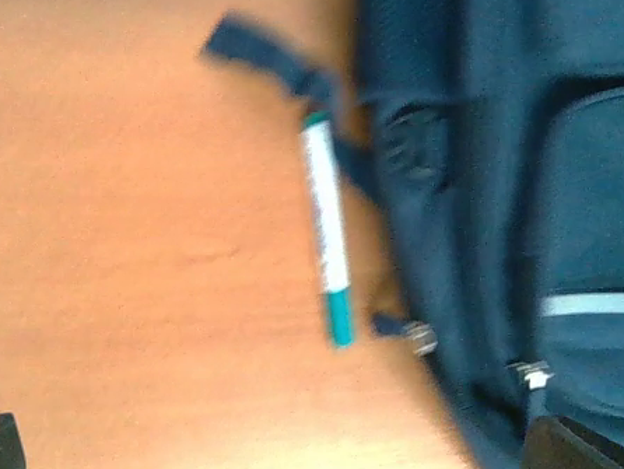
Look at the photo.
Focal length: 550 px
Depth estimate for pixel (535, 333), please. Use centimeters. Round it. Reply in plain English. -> Pixel (535, 333) appears at a camera distance of 26 cm.
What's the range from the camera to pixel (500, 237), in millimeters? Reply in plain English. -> The z-distance from the camera to pixel (500, 237) is 265 mm.
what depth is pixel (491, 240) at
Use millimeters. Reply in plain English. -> The z-distance from the camera to pixel (491, 240) is 266 mm.
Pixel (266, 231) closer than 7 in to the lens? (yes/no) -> no
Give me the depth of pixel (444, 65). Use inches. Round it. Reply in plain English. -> Pixel (444, 65) has a depth from the camera of 10 in.
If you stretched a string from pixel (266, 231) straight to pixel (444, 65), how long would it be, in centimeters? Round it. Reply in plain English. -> Measured in 3D, the distance from pixel (266, 231) to pixel (444, 65) is 12 cm.
